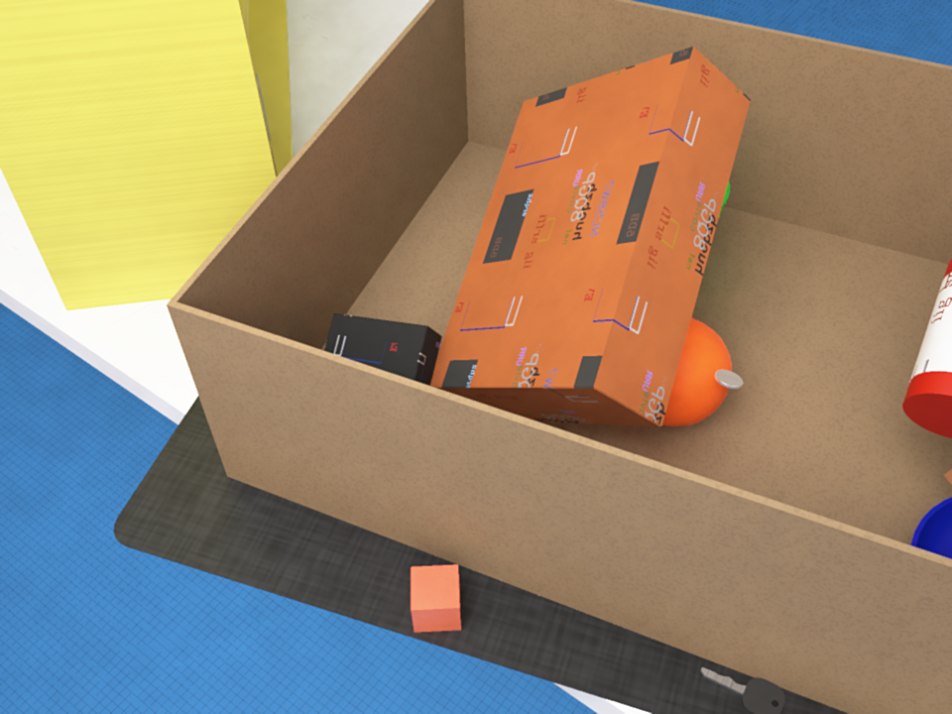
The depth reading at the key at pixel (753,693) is 60.3 centimetres.
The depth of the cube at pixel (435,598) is 61.9 centimetres.
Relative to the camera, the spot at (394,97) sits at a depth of 77.3 centimetres.
